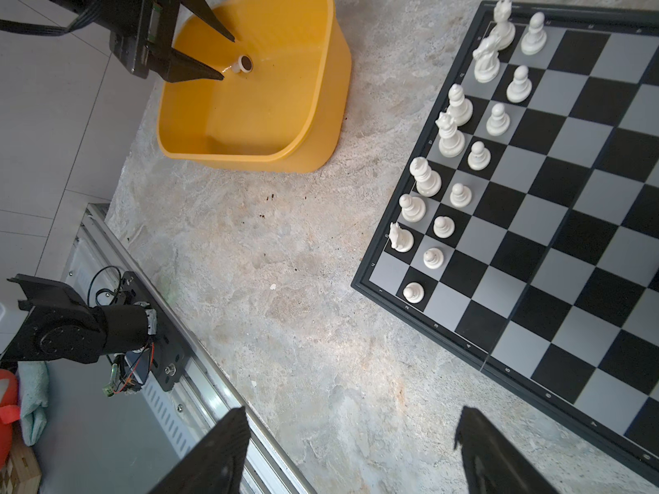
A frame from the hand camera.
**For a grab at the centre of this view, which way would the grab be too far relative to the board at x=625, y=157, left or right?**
Left.

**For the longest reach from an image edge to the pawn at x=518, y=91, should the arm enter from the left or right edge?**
Left.

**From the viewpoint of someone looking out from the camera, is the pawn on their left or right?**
Right.

